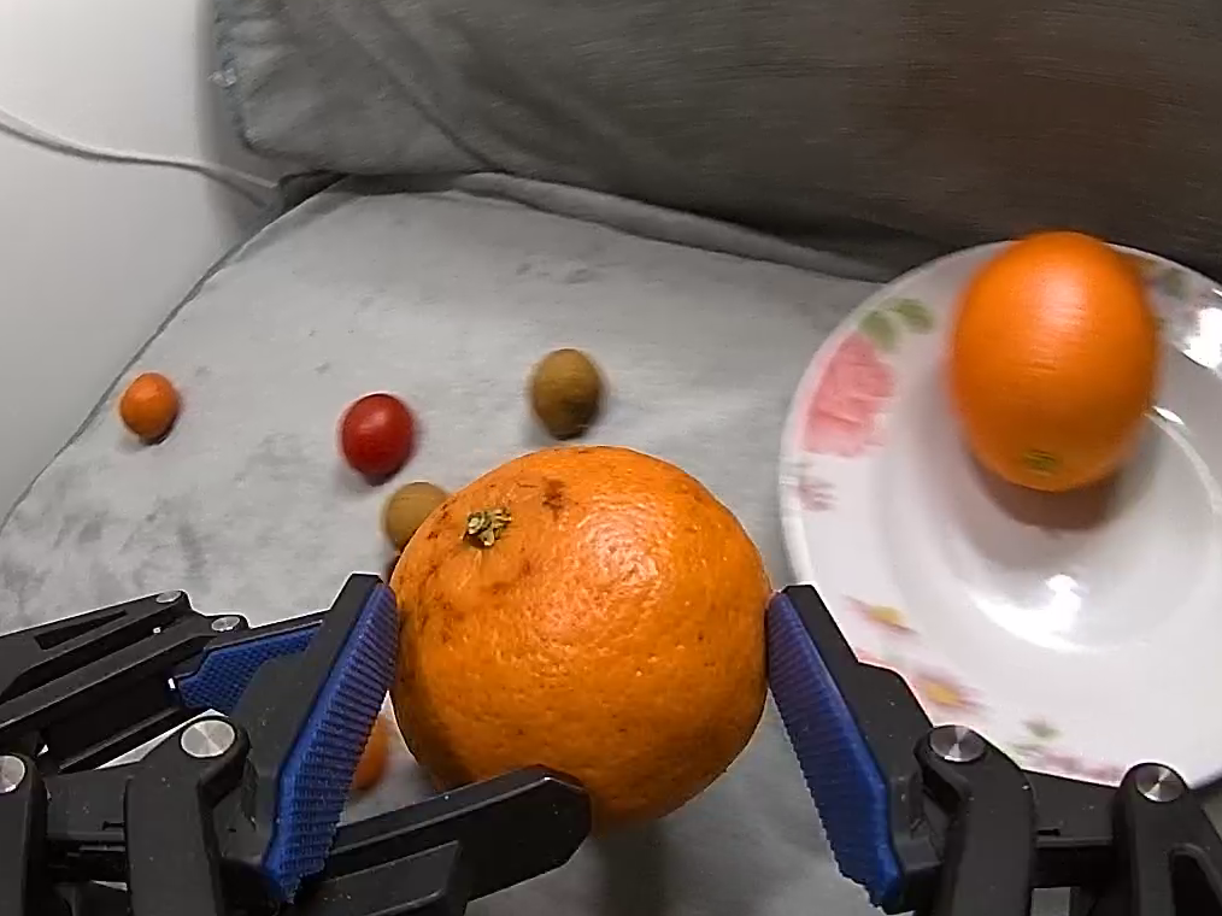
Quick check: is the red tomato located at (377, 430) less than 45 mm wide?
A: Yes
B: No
A: Yes
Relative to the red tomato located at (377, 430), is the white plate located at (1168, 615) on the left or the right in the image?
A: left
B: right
B: right
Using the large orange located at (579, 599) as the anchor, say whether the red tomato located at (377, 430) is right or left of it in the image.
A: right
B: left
B: left
